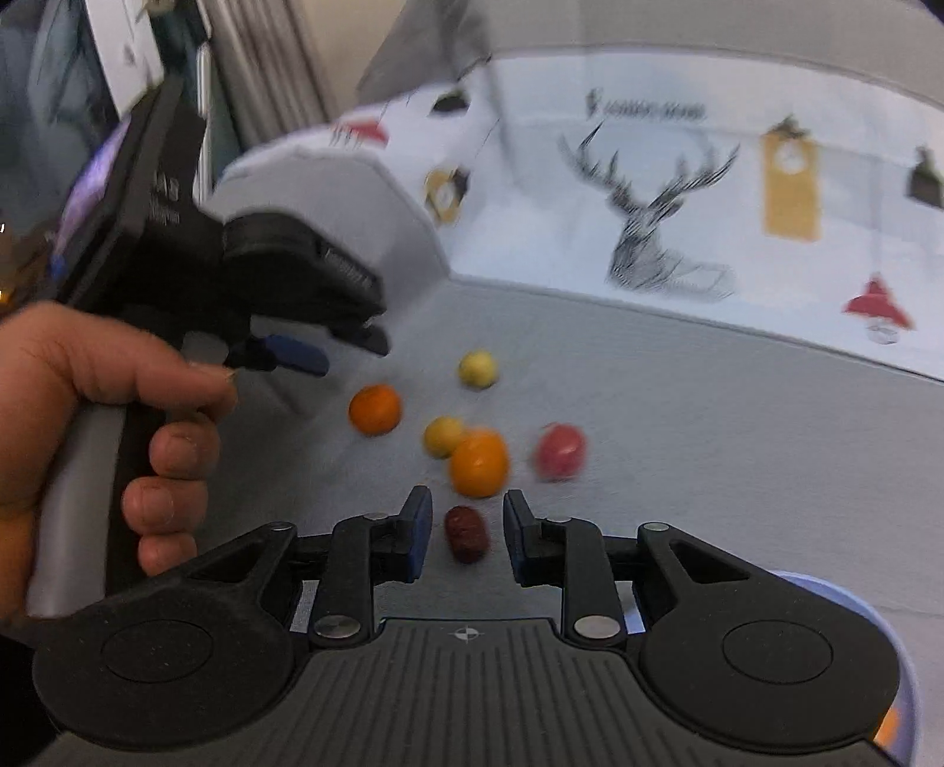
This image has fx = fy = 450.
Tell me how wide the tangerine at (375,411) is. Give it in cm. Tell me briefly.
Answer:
About 3.8 centimetres, judging by the image.
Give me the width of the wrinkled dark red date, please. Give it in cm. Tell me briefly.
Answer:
Maybe 2.3 centimetres.
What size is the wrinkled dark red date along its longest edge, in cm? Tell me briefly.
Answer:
I'd put the wrinkled dark red date at 3.3 centimetres.
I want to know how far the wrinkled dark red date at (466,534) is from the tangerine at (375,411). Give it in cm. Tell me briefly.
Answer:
Best guess: 11.6 centimetres.
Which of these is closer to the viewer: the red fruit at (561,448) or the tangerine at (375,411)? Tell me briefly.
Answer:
The nearer one is the red fruit.
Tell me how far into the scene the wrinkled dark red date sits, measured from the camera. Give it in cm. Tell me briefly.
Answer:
About 23.3 centimetres from the camera.
